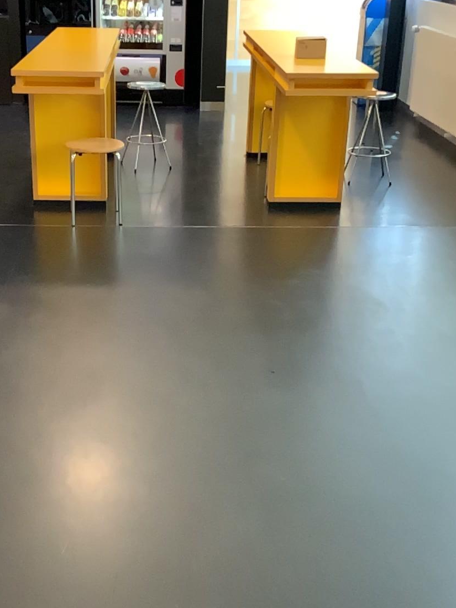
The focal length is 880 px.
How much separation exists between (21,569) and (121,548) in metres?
0.28

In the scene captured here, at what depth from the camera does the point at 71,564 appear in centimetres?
236

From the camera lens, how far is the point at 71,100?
4.84 meters

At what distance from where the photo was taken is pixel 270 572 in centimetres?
237

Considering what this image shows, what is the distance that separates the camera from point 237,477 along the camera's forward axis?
2782 millimetres

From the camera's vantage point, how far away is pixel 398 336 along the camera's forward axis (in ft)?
12.5

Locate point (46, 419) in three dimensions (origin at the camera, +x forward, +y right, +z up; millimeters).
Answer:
(3054, -635, -404)

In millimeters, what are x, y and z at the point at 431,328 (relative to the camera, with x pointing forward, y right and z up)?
(3918, 886, -105)

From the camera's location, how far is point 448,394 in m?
3.35

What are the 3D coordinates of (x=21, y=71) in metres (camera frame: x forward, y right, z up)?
(4.83, -1.15, 1.30)

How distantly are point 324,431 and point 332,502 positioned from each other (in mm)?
411

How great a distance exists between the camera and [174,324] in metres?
3.85

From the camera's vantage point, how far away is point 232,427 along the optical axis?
3064mm

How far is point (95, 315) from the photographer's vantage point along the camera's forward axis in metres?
3.90
